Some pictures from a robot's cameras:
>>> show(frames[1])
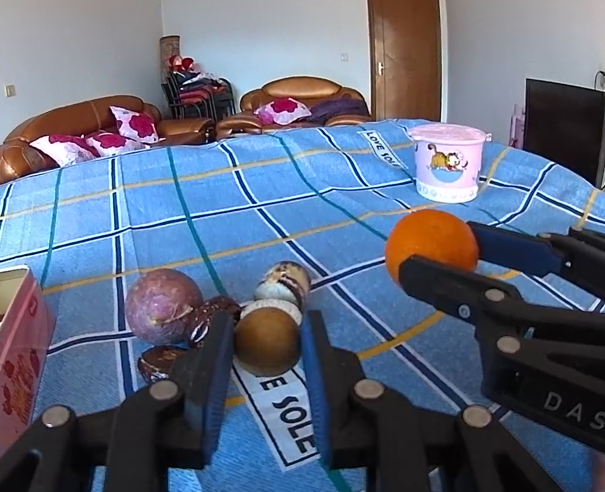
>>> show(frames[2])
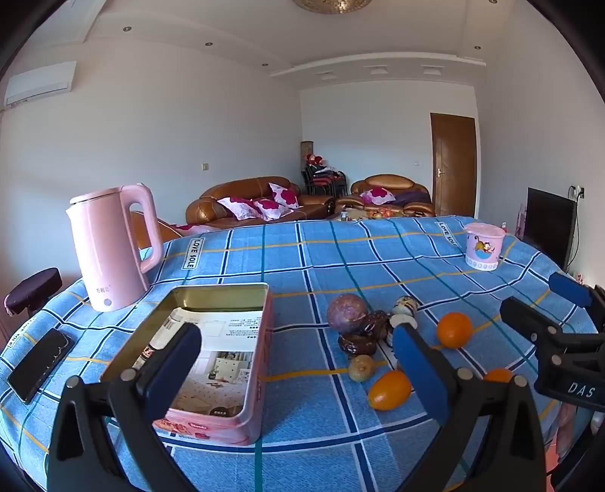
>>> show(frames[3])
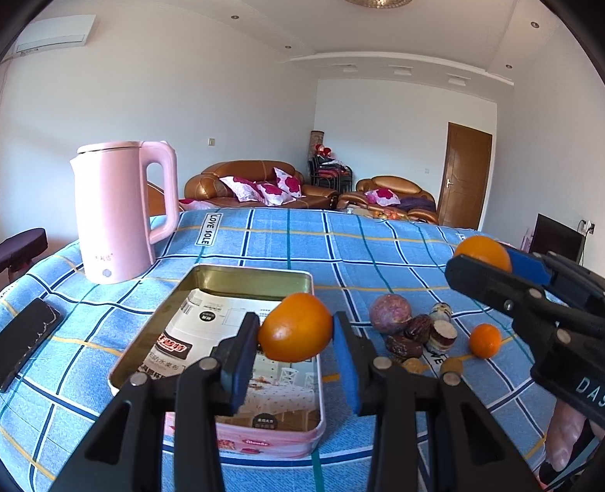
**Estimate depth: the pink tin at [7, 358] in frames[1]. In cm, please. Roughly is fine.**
It's roughly 14 centimeters from the lens.

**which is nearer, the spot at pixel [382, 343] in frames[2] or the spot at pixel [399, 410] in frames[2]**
The spot at pixel [399, 410] in frames[2].

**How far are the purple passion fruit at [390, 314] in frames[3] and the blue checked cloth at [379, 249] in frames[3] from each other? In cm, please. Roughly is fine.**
Close to 24 centimeters.

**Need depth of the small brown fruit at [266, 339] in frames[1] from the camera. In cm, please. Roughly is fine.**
The small brown fruit at [266, 339] in frames[1] sits about 12 centimeters away.

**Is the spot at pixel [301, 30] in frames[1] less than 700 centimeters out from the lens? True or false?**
true

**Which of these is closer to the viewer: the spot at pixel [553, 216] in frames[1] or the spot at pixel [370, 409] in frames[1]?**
That would be the spot at pixel [370, 409] in frames[1].

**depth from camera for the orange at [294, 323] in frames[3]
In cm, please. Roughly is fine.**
Close to 10 centimeters.

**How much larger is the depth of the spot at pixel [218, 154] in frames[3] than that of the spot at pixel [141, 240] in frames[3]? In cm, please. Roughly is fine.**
By about 231 centimeters.

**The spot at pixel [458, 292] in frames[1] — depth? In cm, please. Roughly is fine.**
The spot at pixel [458, 292] in frames[1] sits about 12 centimeters away.

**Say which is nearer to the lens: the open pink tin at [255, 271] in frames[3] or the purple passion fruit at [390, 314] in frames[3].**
Closer: the purple passion fruit

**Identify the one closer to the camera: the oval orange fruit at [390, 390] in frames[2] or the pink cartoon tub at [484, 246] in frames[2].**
The oval orange fruit is nearer the lens.

